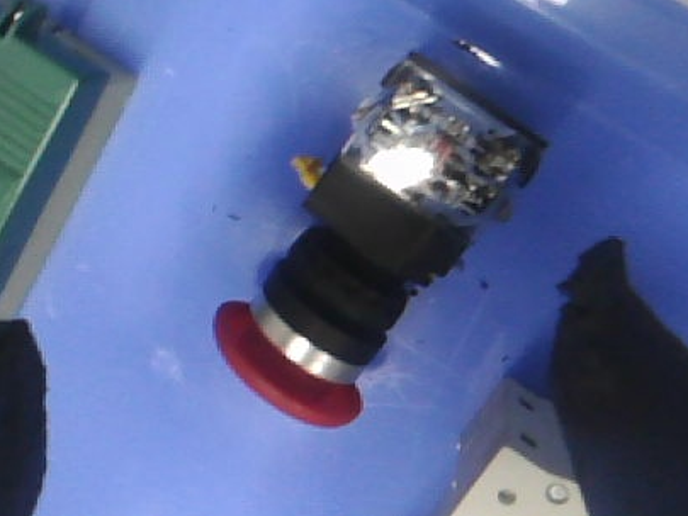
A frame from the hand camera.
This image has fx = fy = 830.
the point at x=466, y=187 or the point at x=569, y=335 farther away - The point at x=466, y=187.
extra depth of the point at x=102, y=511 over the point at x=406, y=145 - 2.6 in.
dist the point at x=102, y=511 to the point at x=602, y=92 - 6.6 in.
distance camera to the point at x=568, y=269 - 7.6 in.
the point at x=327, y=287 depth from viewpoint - 6.8 in.
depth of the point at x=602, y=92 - 6.8 in.
